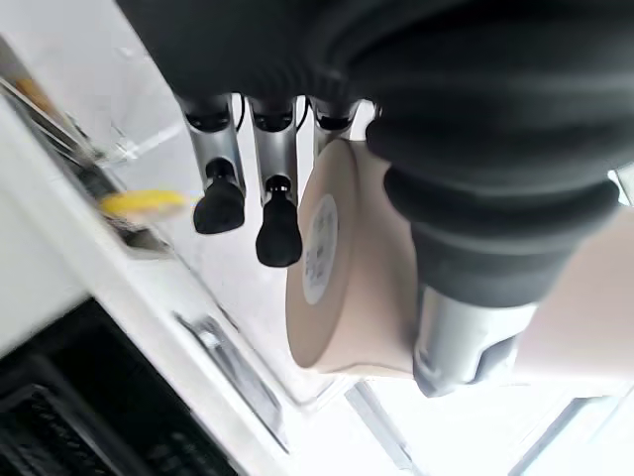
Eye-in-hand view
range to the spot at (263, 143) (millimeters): 117
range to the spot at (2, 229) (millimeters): 383
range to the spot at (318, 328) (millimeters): 117
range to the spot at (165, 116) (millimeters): 919
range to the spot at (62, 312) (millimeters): 405
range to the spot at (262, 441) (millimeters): 443
